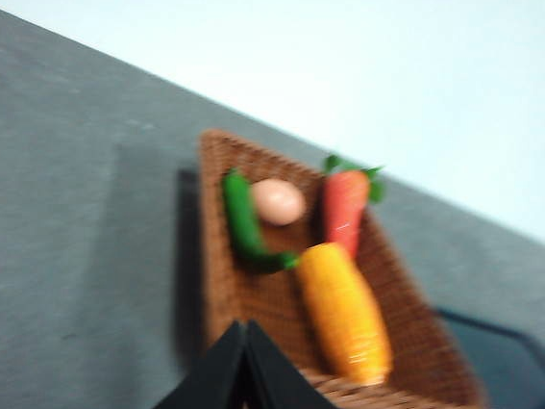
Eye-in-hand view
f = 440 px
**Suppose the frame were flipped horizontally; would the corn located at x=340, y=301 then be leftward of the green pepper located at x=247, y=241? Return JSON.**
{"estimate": "yes"}

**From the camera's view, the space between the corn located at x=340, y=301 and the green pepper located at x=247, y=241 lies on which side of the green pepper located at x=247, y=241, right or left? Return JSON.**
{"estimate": "right"}

